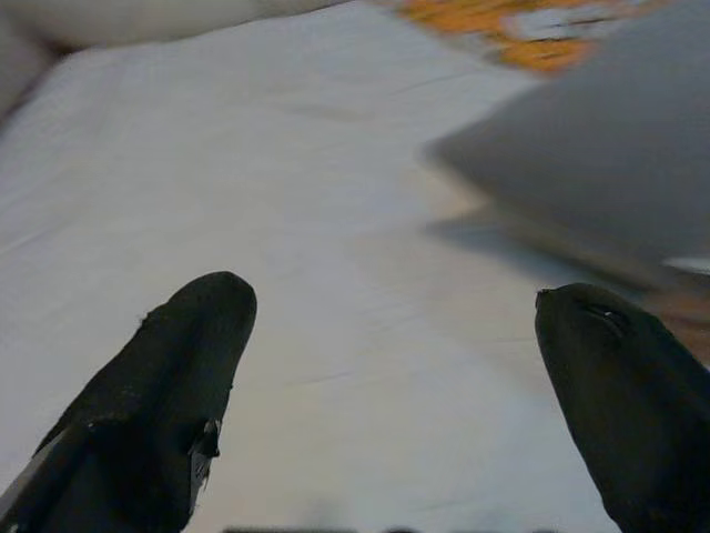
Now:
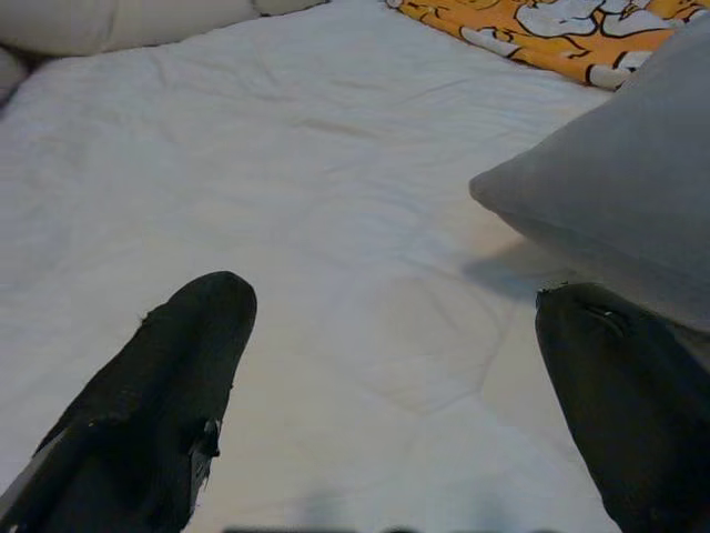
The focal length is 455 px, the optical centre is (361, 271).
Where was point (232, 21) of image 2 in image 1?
[242, 20]
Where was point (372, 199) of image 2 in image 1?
[349, 172]
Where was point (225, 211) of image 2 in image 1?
[223, 178]
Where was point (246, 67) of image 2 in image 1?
[252, 61]
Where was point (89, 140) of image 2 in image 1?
[109, 119]
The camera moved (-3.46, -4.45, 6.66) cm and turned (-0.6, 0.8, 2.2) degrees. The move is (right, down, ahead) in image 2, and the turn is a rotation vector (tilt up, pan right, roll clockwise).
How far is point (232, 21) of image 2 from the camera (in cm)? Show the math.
Match in image 1: (242, 20)
Lens distortion: small
With the camera's turn undone = (242, 20) rotated by (0.6, -0.8, -2.2) degrees = (225, 18)
Shift in x = 225 − 232 = -7 px, too small to triangulate
Depth by eye ≈ 89.1 cm
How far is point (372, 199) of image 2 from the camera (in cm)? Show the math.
Match in image 1: (349, 172)
Lens distortion: small
With the camera's turn undone = (349, 172) rotated by (0.6, -0.8, -2.2) degrees = (339, 168)
Shift in x = 339 − 372 = -33 px
Pixels from centre = 339 − 361 = -22 px
Depth = (focal length × move right − pixels from centre × move ahead) / shift = (455 × (-3.46) − (-22) × 6.66) / (-33) = (-1574.3 − (-146.52)) / (-33) = -1427.78 / (-33) = 43.3 cm
